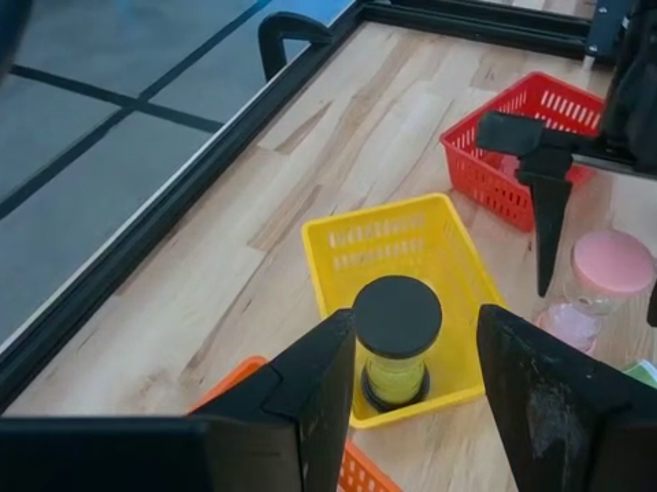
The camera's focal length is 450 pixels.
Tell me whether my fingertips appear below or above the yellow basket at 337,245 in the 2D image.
Below
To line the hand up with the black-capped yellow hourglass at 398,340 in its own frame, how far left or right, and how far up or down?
Left: 0.1 centimeters, down: 6.0 centimeters
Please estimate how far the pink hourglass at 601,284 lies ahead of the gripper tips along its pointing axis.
12.4 centimeters
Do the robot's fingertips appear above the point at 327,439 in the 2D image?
Yes
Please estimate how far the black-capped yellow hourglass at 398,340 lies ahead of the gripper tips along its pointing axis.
9.3 centimeters
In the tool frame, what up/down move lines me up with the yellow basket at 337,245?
Down: 5.7 centimeters
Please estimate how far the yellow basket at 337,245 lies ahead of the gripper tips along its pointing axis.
22.4 centimeters
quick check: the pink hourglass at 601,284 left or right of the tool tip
Right
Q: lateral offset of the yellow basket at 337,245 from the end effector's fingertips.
Left: 4.4 centimeters
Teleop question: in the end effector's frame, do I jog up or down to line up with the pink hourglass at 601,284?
Down
